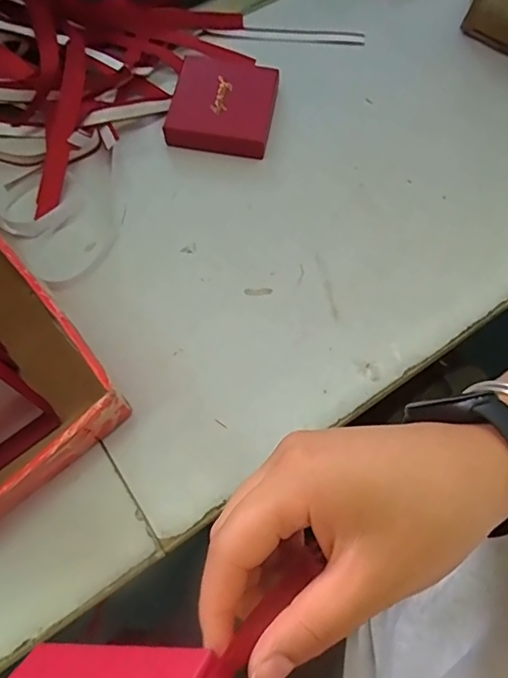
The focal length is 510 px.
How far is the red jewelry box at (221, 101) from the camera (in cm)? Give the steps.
Edges: (172, 98), (273, 114)
Real size: about 9.4 cm
Size in pixels = sqrt((273 - 172)^2 + (114 - 98)^2) = 102 px
Distance = focal length * real size / size in pixels = 510 * 9.4 / 102 = 47.0 cm
